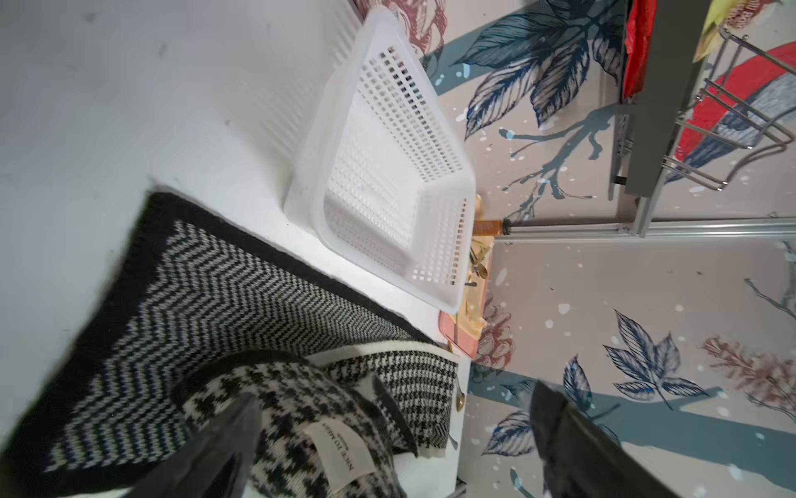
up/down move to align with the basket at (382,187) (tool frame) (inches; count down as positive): 1.7
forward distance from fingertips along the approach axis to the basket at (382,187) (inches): 15.5
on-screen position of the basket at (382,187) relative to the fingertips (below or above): above
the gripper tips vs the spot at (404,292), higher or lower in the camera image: lower
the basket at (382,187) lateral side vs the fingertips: left
